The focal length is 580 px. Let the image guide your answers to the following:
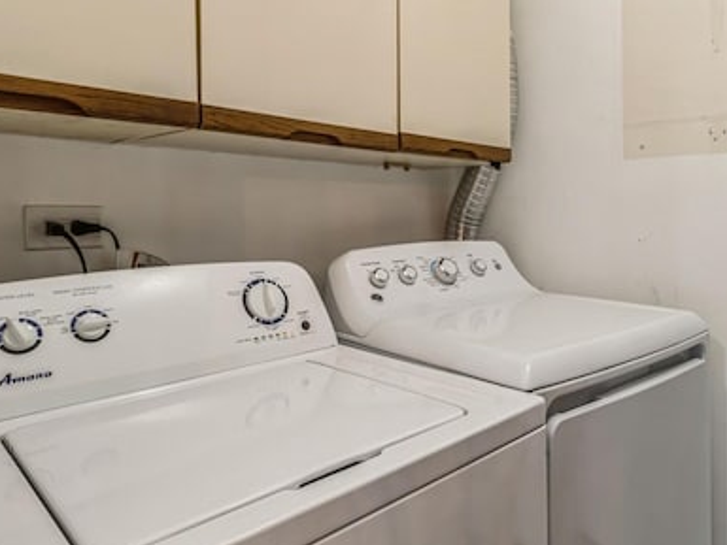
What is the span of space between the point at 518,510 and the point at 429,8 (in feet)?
3.47

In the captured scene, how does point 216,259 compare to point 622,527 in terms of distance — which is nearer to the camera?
point 622,527

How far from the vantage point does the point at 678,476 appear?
1.11 m

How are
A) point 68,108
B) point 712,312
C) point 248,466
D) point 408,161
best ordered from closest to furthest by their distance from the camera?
point 248,466 → point 68,108 → point 712,312 → point 408,161

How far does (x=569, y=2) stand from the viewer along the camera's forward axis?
1.52 m

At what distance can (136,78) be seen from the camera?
36.4 inches

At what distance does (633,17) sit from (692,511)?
118 cm

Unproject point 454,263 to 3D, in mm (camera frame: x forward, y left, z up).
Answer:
(1482, -239, 26)

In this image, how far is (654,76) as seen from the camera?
1.36m

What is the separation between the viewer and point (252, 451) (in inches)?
27.9

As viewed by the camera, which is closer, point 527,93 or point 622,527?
point 622,527

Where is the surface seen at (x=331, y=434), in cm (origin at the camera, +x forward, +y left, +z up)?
(74, 3, -20)

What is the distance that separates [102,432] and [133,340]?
7.9 inches

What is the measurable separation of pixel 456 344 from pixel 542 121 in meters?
0.90

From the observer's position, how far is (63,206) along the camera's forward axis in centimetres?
120

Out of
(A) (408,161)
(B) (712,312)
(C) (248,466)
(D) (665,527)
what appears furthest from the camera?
(A) (408,161)

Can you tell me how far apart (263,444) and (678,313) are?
912 mm

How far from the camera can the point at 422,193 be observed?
181 centimetres

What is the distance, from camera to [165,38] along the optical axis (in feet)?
3.09

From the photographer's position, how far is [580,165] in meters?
1.54

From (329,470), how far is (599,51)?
1.33 metres

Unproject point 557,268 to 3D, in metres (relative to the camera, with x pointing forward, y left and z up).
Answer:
(1.62, -0.57, 0.01)

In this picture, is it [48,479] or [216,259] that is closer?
[48,479]
